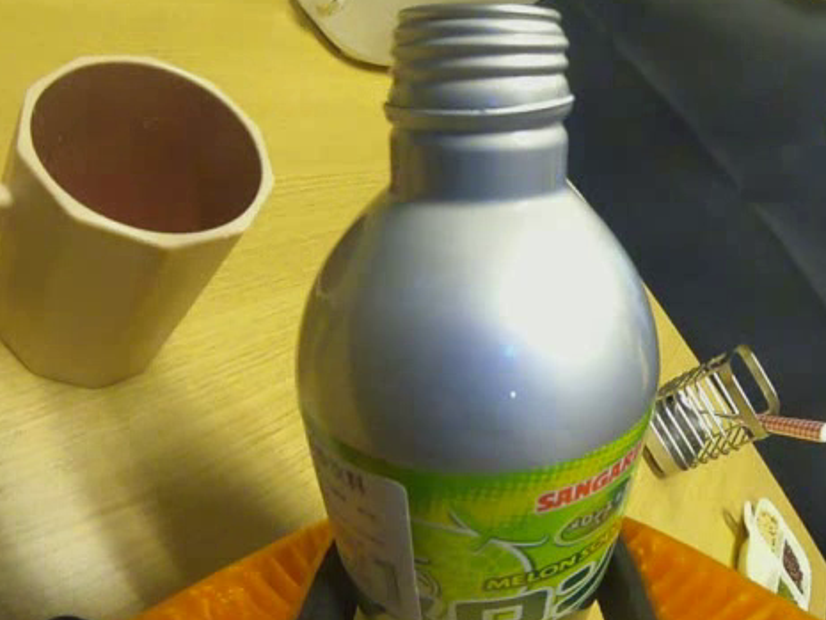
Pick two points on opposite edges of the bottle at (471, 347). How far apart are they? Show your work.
Physical size: about 5.8 cm
Endpoints: (307, 298), (654, 402)
Size in the image = sqrt((654 - 307)^2 + (402 - 298)^2) = 362 px
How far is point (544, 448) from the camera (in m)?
0.08
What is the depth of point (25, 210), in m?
0.13
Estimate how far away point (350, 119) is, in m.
0.45
